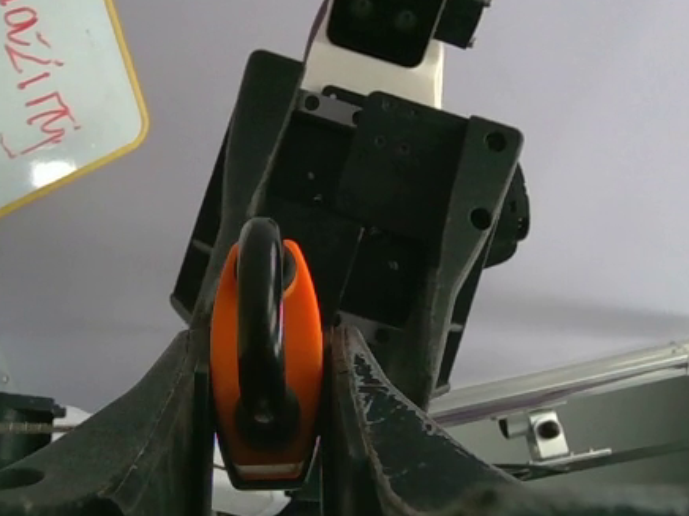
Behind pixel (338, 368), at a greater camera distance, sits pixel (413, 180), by 13.3cm.
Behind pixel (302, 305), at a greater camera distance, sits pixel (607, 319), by 74.8cm.
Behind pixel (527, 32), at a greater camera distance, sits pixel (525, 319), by 15.0cm.
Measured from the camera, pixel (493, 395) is 87.4cm away.
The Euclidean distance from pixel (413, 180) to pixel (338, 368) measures 14.3cm.
